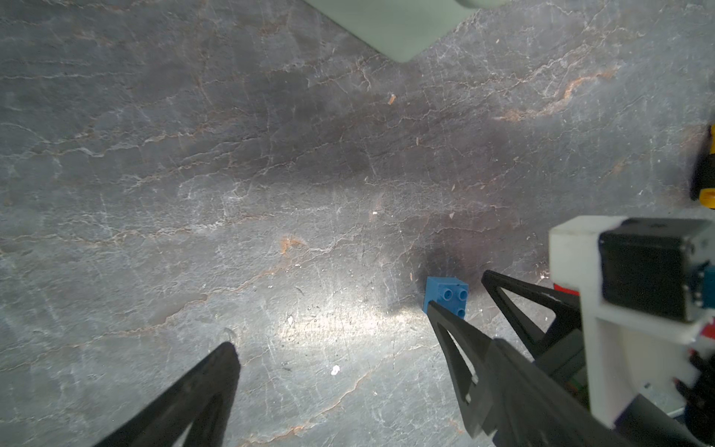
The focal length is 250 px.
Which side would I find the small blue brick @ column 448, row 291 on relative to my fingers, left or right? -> Right.
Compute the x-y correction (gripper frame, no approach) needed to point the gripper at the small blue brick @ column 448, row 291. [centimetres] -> 7.8 cm right, 6.4 cm down.
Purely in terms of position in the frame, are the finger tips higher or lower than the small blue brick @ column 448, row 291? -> Lower.
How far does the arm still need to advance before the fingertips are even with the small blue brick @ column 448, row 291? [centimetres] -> Approx. 10.5 cm.
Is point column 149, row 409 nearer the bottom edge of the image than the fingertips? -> Yes.
